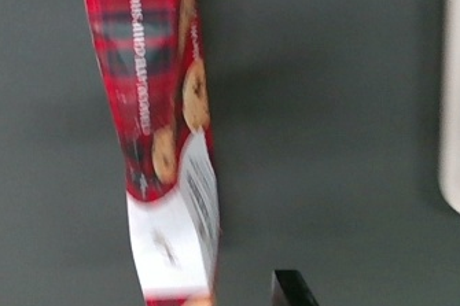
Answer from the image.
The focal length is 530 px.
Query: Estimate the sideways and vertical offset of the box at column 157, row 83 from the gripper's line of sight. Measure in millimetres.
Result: Aiming the tool tip at the box at column 157, row 83 without moving forward requires 15 mm right and 46 mm up.
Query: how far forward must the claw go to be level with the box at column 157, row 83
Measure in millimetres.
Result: Projected onto the approach axis, the distance from the fingertips to the box at column 157, row 83 comes to 103 mm.
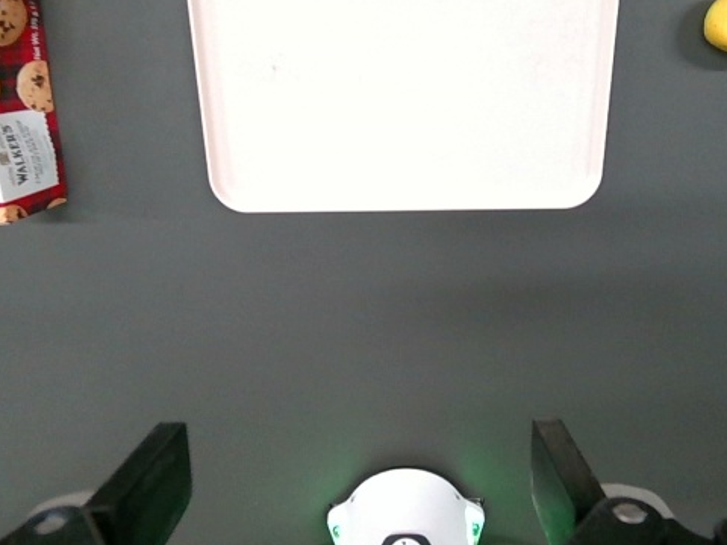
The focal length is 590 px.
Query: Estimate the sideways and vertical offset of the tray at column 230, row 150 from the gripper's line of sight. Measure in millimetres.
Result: Aiming the tool tip at the tray at column 230, row 150 without moving forward requires 148 mm left and 65 mm up.
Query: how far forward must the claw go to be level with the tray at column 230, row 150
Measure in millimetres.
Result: Projected onto the approach axis, the distance from the fingertips to the tray at column 230, row 150 comes to 419 mm.
